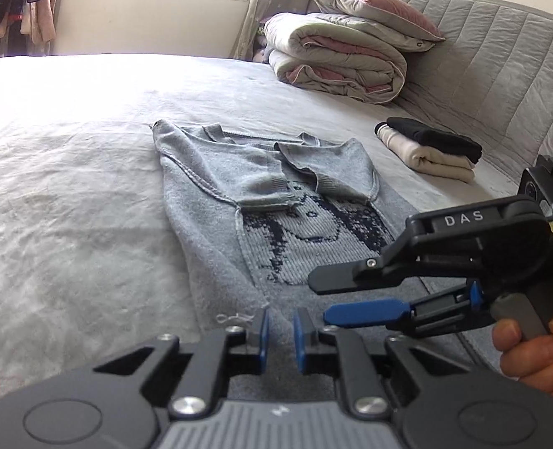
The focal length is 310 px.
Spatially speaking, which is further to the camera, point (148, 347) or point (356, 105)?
point (356, 105)

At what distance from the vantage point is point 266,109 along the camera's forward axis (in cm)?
65.0

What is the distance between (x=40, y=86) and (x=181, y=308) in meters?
0.826

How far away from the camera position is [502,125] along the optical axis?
2.480 feet

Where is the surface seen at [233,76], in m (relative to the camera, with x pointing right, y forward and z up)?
(-0.142, 0.940, 0.489)

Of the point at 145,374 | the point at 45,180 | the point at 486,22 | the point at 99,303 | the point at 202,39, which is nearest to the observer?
the point at 145,374

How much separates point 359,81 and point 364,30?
0.209 metres

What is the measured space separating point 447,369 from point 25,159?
453 millimetres

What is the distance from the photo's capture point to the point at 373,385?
64 millimetres

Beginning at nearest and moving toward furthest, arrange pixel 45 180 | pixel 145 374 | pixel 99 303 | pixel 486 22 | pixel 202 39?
pixel 145 374
pixel 99 303
pixel 45 180
pixel 486 22
pixel 202 39

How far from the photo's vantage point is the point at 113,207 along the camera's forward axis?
254mm

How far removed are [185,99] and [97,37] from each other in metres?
2.011

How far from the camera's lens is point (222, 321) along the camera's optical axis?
17.4cm

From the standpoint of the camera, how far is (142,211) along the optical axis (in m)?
0.260

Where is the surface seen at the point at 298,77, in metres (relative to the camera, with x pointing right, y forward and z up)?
(0.075, 0.998, 0.513)

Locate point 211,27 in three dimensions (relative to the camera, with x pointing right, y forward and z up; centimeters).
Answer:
(-49.9, 200.6, 152.2)

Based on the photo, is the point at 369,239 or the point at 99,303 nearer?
the point at 99,303

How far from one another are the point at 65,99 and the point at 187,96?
0.277 metres

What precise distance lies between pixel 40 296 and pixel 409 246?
0.221 m

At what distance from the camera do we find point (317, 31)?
3.011ft

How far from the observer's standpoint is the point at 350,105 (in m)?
0.932

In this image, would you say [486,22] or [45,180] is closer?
[45,180]

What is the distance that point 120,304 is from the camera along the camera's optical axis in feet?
0.585
